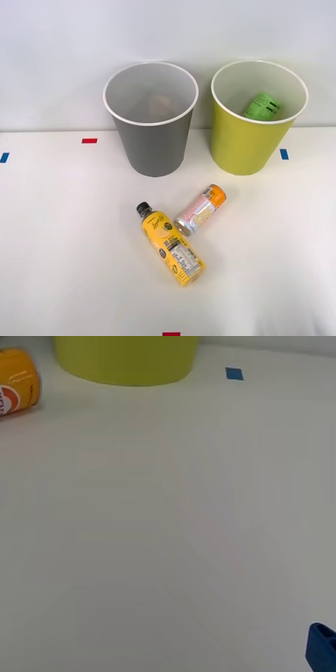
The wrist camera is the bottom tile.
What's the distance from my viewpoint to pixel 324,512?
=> 338 millimeters
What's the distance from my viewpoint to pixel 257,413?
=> 466 millimeters
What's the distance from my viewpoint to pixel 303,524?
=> 322 millimeters
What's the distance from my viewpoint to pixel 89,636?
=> 224 millimeters
